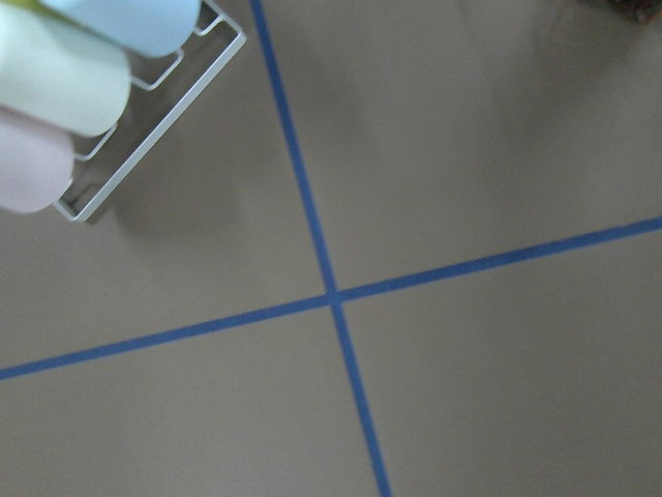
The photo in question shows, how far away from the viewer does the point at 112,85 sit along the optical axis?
33.3 centimetres

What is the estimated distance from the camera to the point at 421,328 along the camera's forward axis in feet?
1.280

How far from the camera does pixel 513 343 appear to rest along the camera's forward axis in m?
0.380

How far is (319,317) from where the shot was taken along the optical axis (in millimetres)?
402

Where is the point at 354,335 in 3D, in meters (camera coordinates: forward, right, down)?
(0.398, 0.019, 0.070)

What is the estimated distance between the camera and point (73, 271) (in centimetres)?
43.4

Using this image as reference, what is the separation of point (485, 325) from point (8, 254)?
0.429 m

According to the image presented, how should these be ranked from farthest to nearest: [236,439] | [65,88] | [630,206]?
[236,439] > [630,206] > [65,88]

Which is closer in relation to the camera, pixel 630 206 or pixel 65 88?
pixel 65 88

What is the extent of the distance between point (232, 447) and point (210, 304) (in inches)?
4.84

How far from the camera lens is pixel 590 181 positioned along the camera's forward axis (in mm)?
374

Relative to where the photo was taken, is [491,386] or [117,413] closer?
[491,386]

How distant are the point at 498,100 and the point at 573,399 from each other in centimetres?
24.1

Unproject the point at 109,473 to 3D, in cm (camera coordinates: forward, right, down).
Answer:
(42.6, -19.7, 19.7)

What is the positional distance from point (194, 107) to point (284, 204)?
11.8 centimetres

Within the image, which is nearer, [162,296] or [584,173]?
[584,173]

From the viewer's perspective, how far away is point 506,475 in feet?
1.244

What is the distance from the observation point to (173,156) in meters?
0.422

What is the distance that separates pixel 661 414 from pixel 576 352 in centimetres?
7.6

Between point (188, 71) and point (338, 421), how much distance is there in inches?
12.82

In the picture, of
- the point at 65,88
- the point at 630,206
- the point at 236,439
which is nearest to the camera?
the point at 65,88

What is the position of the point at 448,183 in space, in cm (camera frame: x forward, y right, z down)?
(38.9, 9.4, -5.5)

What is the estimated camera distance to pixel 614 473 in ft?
1.206
